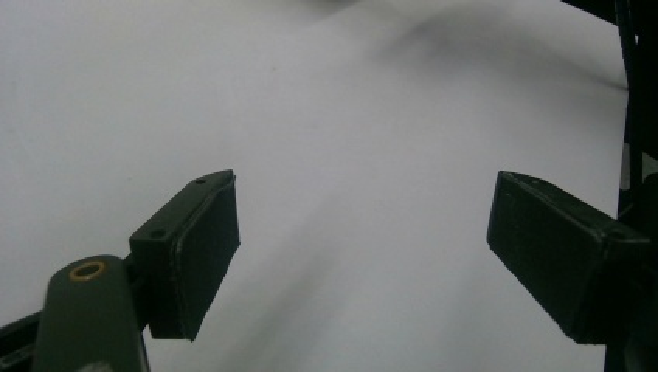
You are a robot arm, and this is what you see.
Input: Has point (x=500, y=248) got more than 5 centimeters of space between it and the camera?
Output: yes
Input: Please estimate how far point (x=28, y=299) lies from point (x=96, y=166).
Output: 7.0 centimeters or so.
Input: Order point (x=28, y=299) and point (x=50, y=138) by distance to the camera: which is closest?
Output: Point (x=28, y=299) is nearer.
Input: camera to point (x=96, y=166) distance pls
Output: The camera is 17.7 centimeters from point (x=96, y=166).
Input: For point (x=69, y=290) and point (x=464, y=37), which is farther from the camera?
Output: Looks like point (x=464, y=37).
